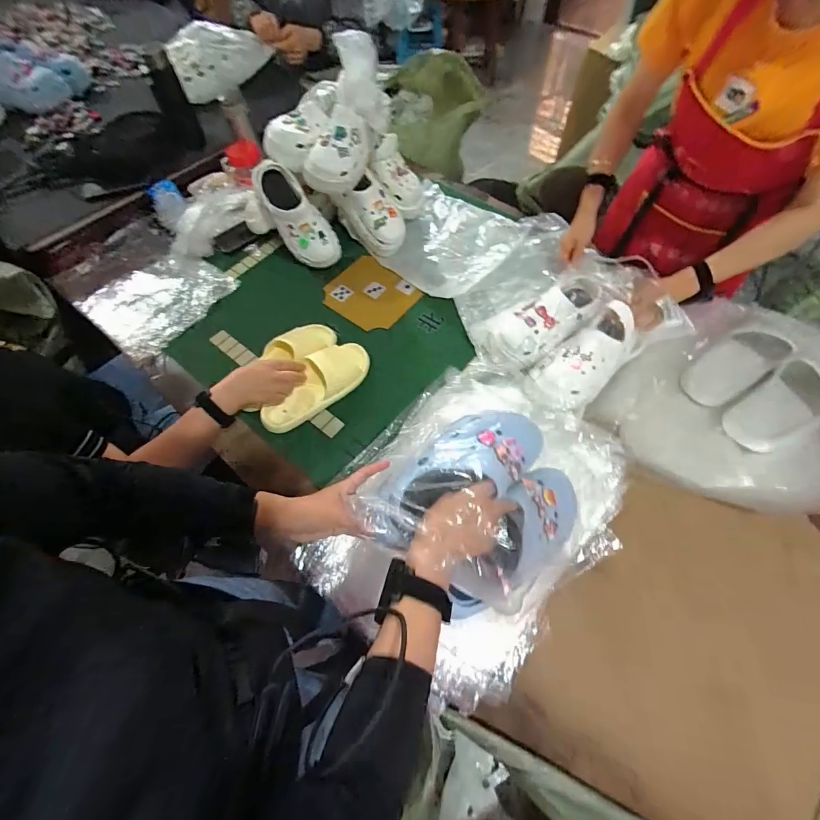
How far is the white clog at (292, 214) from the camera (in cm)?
88.2
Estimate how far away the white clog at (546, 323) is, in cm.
77.0
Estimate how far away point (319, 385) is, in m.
0.759
